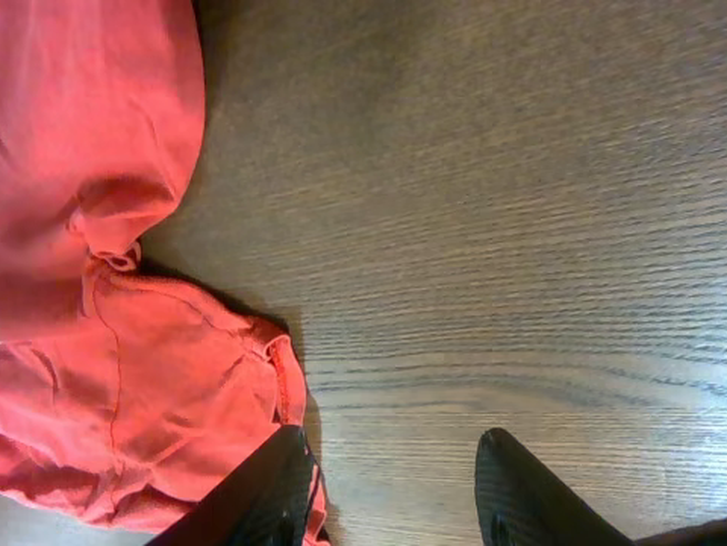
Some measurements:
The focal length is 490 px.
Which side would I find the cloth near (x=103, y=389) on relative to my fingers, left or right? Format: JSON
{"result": "left"}

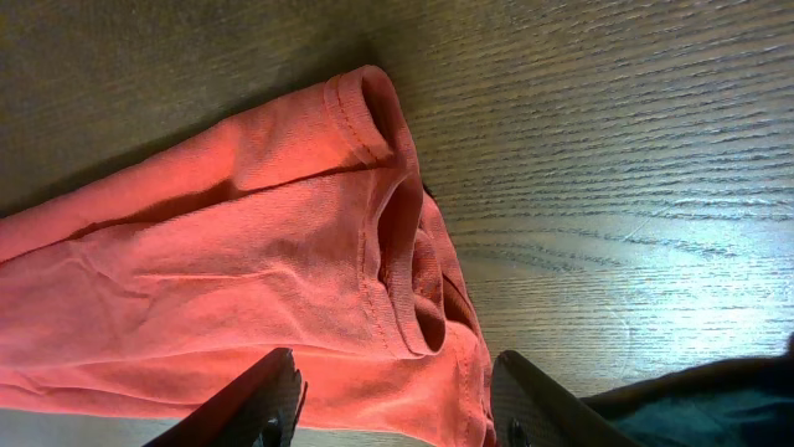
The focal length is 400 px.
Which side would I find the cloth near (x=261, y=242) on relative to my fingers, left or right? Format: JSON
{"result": "left"}

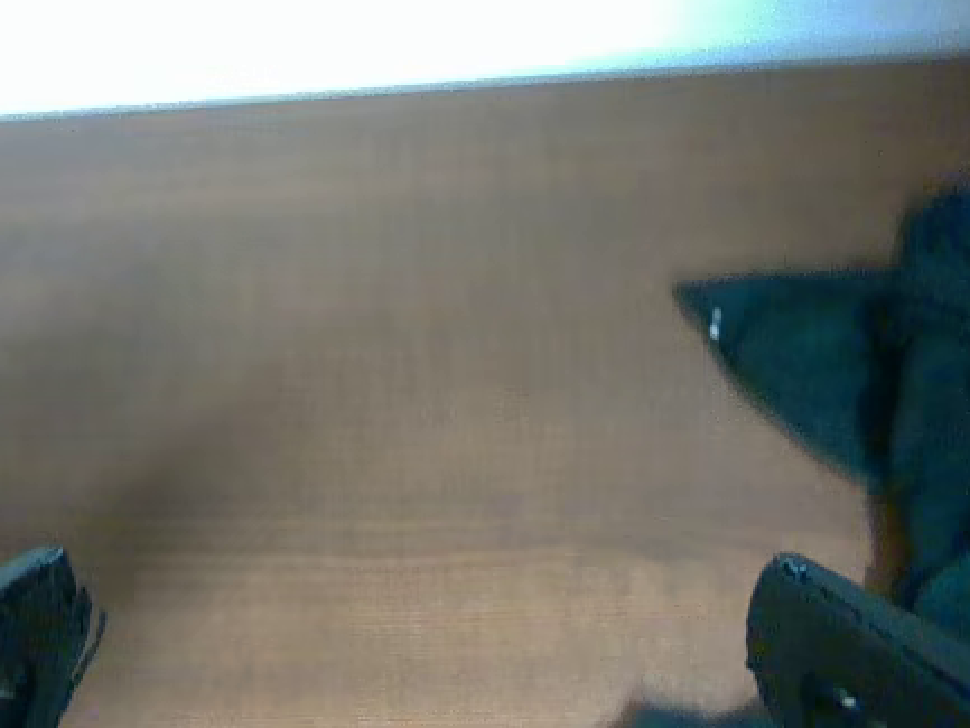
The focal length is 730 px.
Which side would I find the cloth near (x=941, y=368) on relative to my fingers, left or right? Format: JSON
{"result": "right"}

